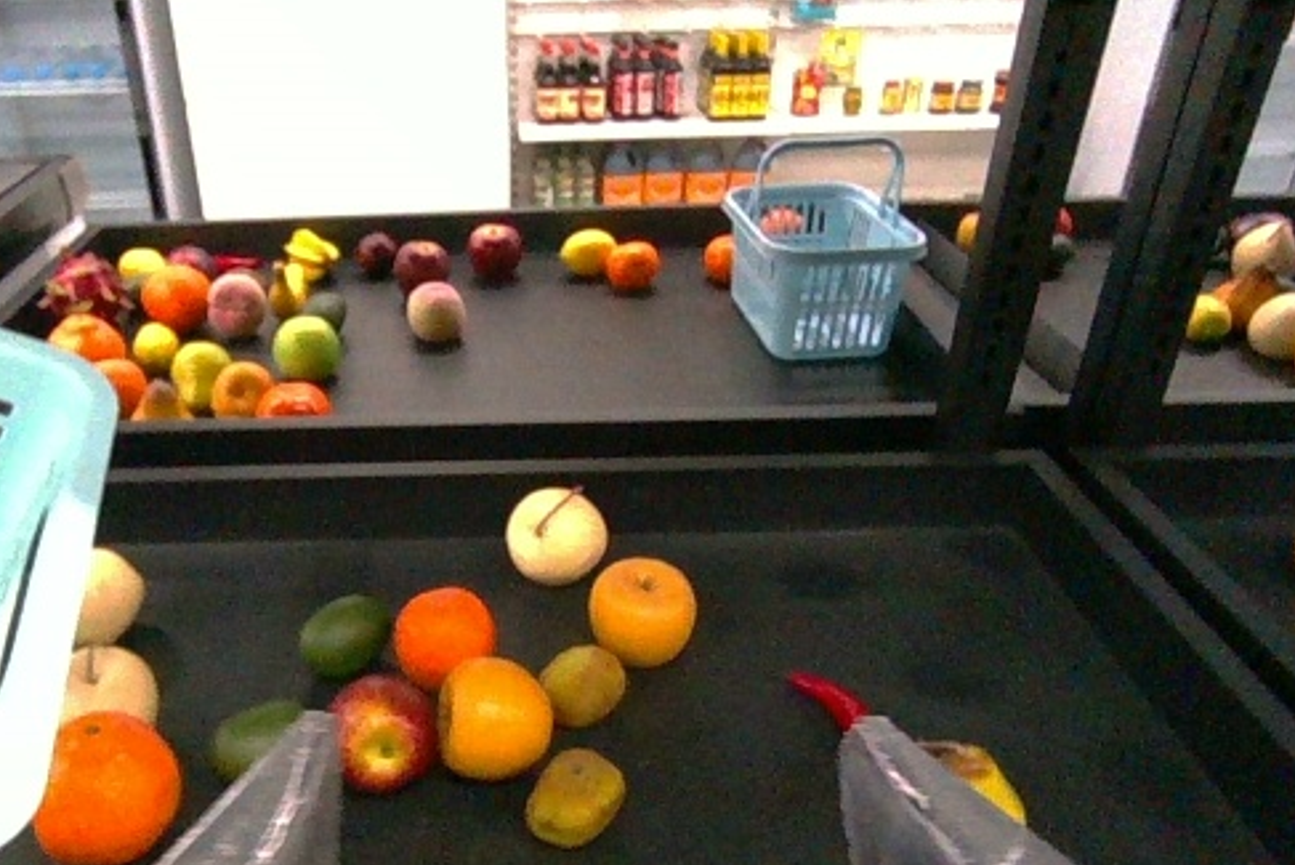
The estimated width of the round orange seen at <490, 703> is 7.8 cm.
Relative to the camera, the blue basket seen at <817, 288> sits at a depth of 131.2 cm.
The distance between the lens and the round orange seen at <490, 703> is 73.5 cm.
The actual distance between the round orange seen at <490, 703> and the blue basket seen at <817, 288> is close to 81.6 cm.
